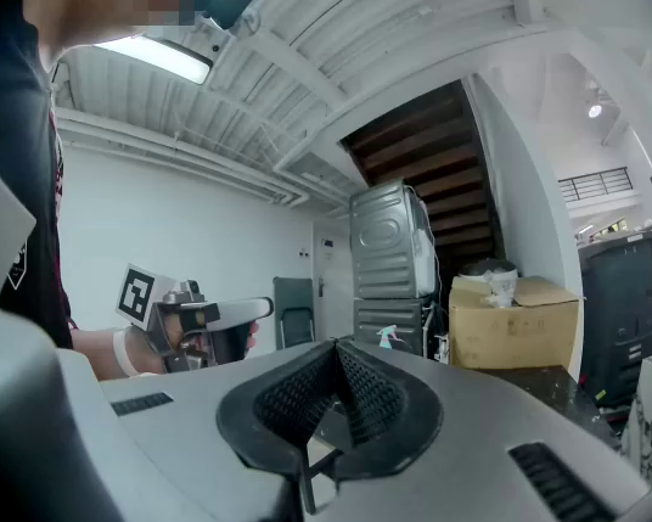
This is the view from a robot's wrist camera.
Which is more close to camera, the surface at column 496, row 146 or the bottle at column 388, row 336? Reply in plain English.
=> It's the bottle at column 388, row 336.
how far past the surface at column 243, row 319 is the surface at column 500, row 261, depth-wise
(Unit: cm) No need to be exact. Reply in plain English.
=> It's 95 cm deeper.
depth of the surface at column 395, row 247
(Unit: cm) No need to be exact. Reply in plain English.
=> 115 cm from the camera.
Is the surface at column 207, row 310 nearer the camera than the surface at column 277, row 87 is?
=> yep
